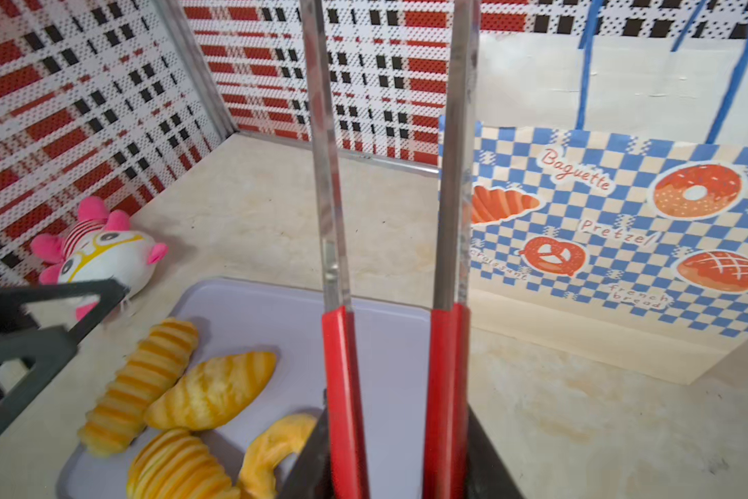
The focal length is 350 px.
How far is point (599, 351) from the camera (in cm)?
38.4
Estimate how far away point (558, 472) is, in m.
0.33
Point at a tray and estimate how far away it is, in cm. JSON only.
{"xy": [269, 316], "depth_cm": 47.6}
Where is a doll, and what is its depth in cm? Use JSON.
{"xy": [109, 252], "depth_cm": 47.9}
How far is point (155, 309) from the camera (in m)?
0.51
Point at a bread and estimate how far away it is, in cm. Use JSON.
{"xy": [210, 391], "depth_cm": 37.2}
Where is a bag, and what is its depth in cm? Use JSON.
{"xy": [643, 225], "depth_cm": 25.8}
